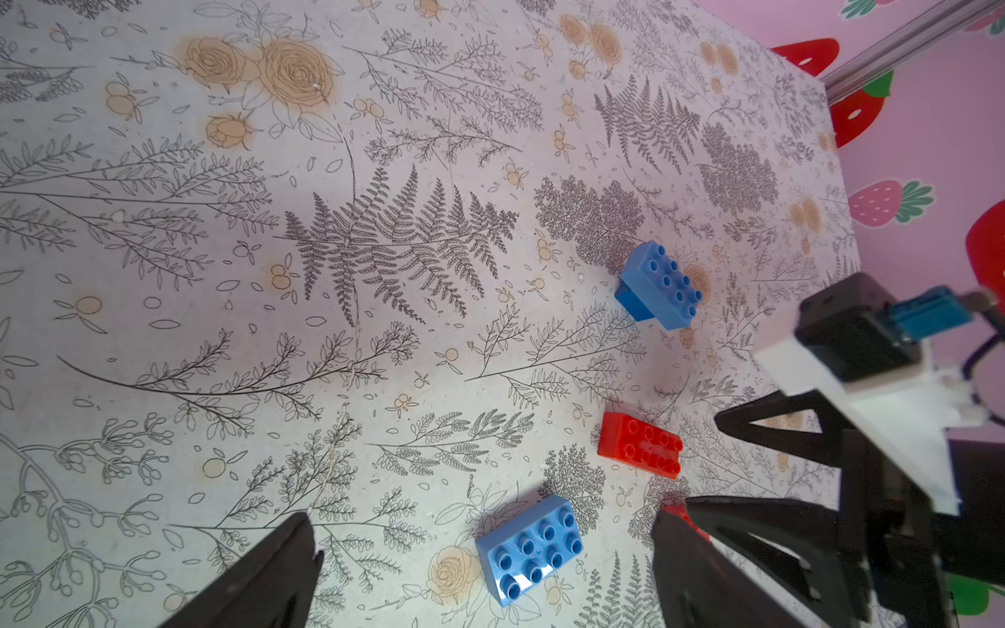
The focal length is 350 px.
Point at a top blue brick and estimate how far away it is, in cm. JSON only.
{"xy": [657, 291], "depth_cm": 26.5}
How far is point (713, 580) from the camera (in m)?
0.07
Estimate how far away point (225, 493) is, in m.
0.17
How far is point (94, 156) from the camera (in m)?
0.17
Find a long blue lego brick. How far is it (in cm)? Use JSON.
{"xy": [535, 541], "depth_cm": 21.5}
